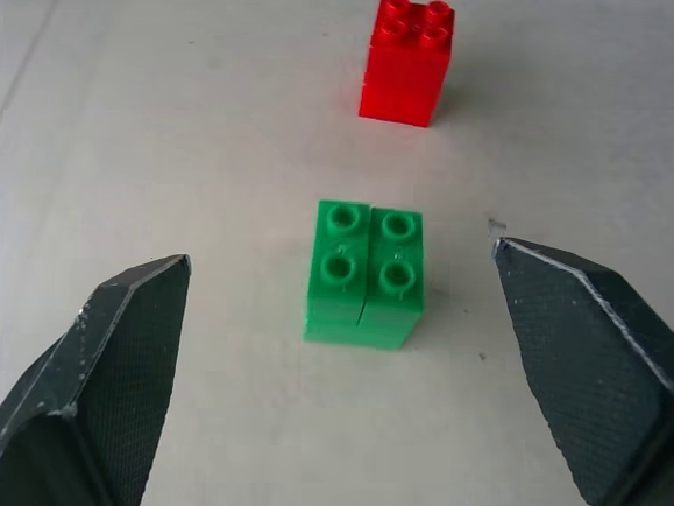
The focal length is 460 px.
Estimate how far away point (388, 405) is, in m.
0.14
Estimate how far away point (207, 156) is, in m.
0.19
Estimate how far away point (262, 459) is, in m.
0.14
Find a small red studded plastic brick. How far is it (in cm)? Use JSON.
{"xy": [411, 36], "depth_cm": 17.2}
